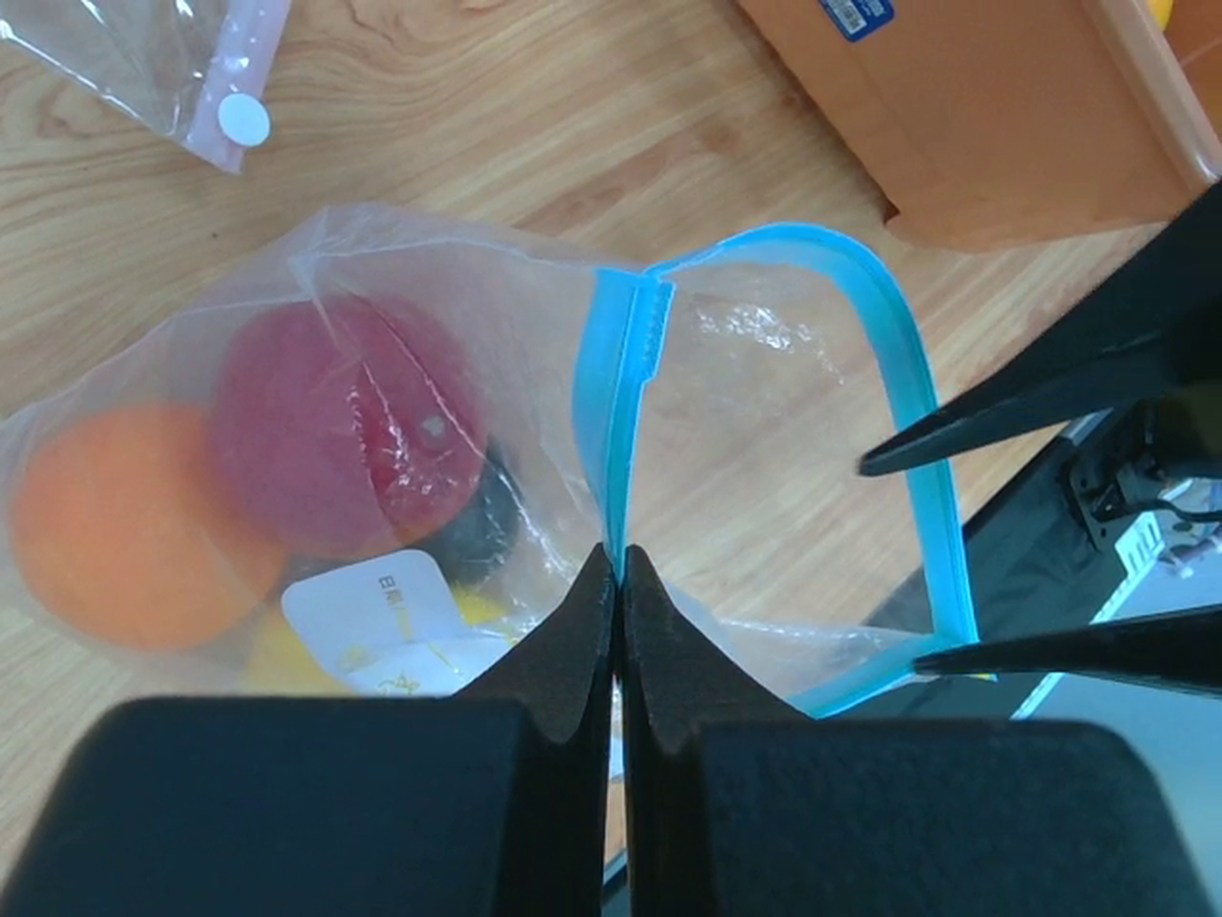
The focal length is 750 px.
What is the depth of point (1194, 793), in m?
0.557
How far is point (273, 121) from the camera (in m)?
0.276
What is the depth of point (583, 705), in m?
0.075
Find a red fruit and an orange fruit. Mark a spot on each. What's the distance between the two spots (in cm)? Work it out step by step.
Red fruit: pixel (346, 430), depth ~ 23.2 cm
Orange fruit: pixel (134, 549), depth ~ 23.0 cm
Offset across the image ~ 7.6 cm
Depth offset = 23.2 - 23.0 = 0.2 cm
Total distance = sqrt(offset across the image**2 + depth offset**2) = sqrt(7.6**2 + 0.2**2) = 7.6 cm
